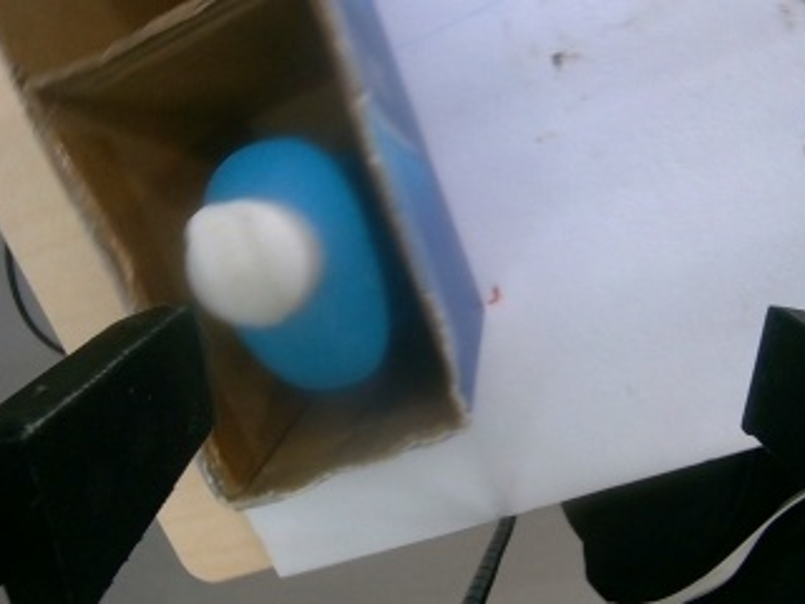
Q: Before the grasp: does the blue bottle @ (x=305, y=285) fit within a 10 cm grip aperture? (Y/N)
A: Y.
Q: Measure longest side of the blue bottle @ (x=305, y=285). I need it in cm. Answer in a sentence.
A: I'd say 7.6 cm.
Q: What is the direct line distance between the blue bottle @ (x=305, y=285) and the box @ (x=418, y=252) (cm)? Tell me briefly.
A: ~3.9 cm
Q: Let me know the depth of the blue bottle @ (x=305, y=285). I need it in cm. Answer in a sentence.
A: It's about 14.4 cm away.
